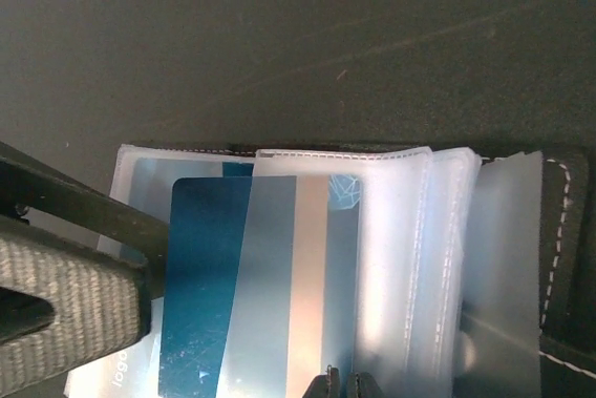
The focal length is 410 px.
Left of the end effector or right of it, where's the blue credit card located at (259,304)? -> Left.
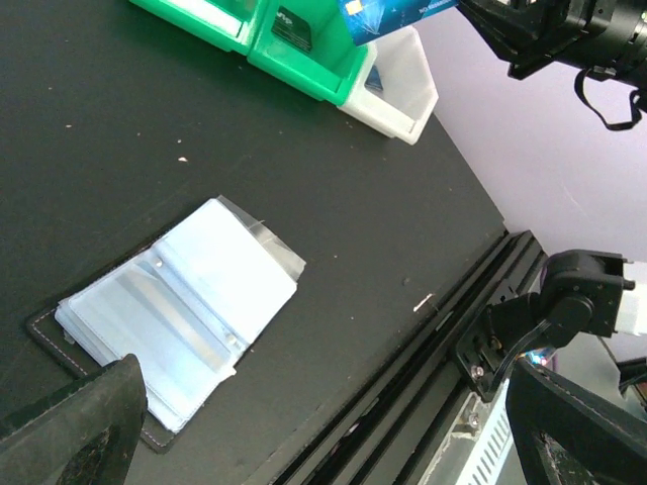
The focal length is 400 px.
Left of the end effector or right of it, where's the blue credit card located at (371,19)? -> Right.
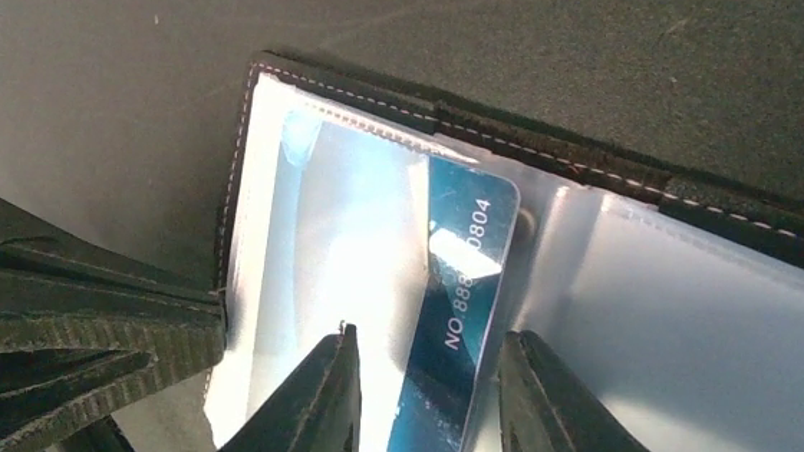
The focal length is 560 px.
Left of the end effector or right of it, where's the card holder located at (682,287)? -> Right.
